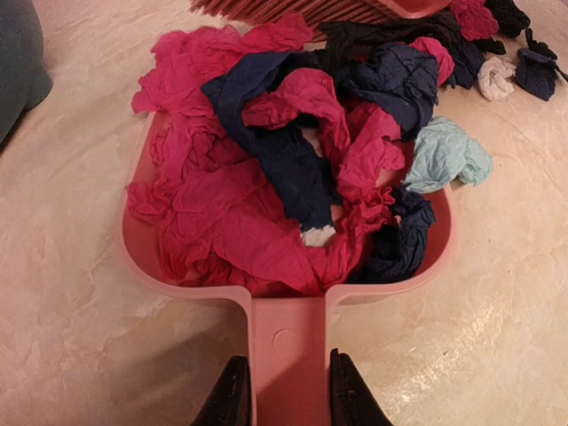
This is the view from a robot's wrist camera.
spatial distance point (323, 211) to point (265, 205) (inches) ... 0.9
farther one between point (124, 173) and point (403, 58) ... point (124, 173)
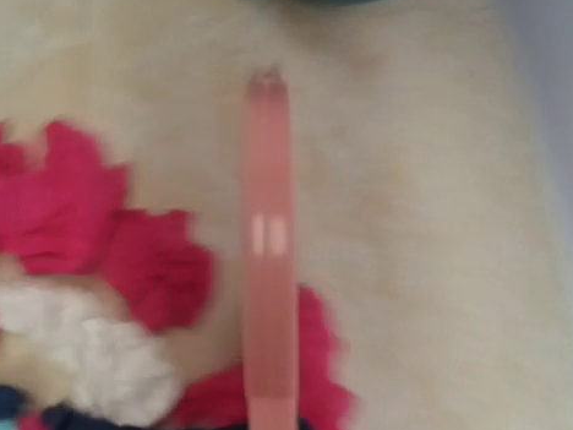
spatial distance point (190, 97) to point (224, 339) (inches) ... 4.5
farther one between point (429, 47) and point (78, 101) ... point (429, 47)
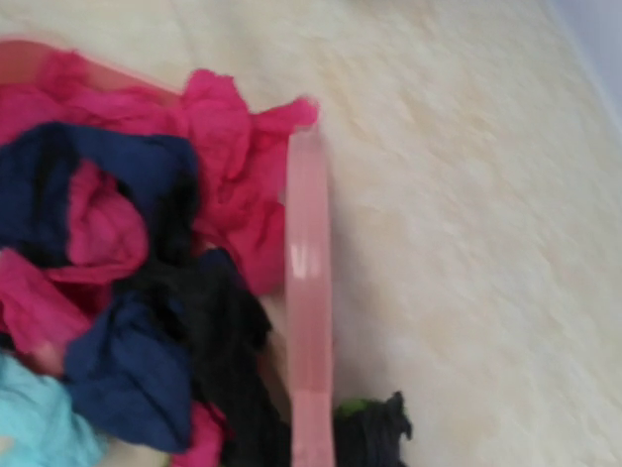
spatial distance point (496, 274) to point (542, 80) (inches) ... 8.2
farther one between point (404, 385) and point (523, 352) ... point (523, 352)
